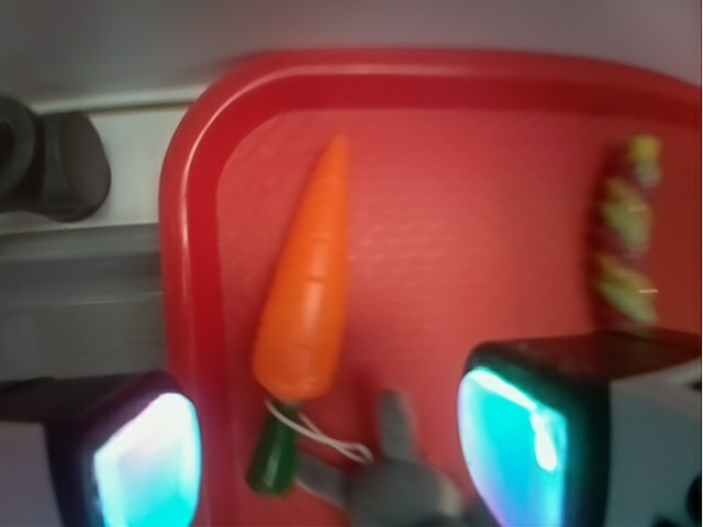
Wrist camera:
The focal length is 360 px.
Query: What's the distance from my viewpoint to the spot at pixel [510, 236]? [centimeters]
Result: Roughly 14.7 cm from the viewpoint.
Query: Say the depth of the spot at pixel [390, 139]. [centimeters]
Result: The depth is 14.2 cm.
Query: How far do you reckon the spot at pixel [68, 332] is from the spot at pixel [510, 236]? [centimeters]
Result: Straight line: 18.0 cm.
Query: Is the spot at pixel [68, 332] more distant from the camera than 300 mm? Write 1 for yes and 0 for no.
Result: 0
